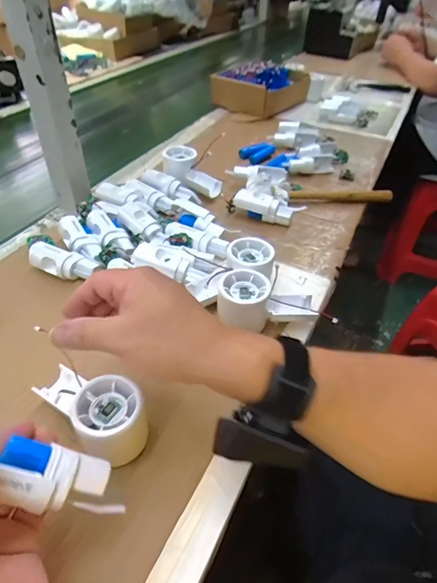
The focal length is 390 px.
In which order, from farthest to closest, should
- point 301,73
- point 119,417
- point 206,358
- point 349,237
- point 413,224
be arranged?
point 413,224
point 301,73
point 349,237
point 119,417
point 206,358

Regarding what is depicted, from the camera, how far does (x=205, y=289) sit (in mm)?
467

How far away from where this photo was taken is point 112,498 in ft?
1.060

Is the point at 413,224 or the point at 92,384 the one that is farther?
the point at 413,224

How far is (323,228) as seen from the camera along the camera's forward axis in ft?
2.056

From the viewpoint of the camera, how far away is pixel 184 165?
66.8 cm

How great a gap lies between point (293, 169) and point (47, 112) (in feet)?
1.423

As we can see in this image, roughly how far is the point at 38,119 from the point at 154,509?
506mm

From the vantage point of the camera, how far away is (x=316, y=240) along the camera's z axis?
1.969 ft

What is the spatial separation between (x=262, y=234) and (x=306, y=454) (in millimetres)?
373

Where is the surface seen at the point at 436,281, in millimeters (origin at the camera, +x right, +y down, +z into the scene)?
(888, -40, 1610)

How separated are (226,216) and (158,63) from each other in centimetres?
117.4

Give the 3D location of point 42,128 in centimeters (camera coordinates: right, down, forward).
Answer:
(-24.5, -22.7, 54.8)

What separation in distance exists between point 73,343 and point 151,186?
0.393 metres

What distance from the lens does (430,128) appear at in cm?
132.7

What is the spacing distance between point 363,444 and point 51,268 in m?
0.410

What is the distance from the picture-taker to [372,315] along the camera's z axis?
68.67 inches

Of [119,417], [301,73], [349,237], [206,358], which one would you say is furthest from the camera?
[301,73]

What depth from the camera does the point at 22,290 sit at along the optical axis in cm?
49.6

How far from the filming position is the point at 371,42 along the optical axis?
1608mm

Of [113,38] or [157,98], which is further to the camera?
[157,98]

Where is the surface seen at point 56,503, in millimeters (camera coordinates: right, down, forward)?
(-101, 132, 245)

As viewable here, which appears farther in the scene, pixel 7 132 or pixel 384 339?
pixel 384 339
